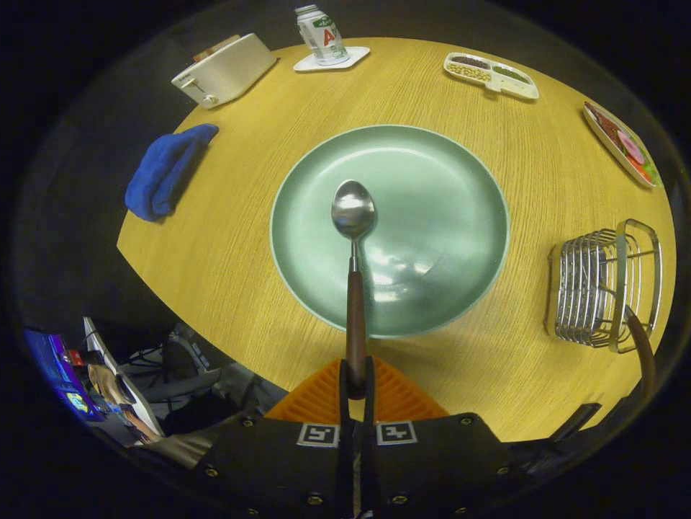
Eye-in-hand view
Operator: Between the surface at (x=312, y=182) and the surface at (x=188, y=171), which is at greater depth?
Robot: Between the surface at (x=188, y=171) and the surface at (x=312, y=182), the one that lies farther from the camera is the surface at (x=188, y=171).
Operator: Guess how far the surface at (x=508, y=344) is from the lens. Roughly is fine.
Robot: Relative to the camera, the surface at (x=508, y=344) sits at a depth of 16 centimeters.
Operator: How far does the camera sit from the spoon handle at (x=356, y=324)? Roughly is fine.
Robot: The distance from the camera to the spoon handle at (x=356, y=324) comes out to 15 centimeters.
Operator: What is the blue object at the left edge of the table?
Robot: A folded blue cloth
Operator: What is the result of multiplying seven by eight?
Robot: Fifty-six
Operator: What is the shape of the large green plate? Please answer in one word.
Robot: Round
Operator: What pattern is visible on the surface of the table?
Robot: Fine wood grain lines
